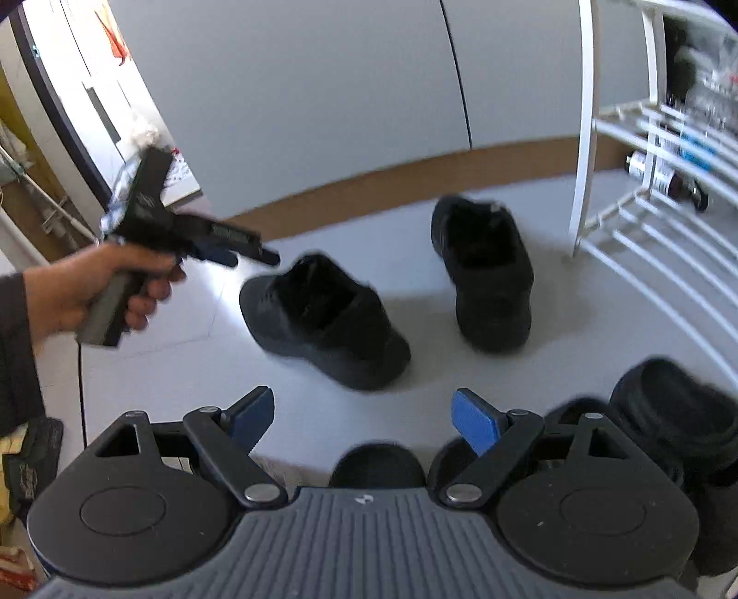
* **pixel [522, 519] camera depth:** 4.8 cm
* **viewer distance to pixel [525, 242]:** 47.6 cm
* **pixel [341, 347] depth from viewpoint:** 34.3 cm
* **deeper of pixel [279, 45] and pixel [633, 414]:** pixel [279, 45]
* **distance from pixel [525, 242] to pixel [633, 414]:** 31.7 cm
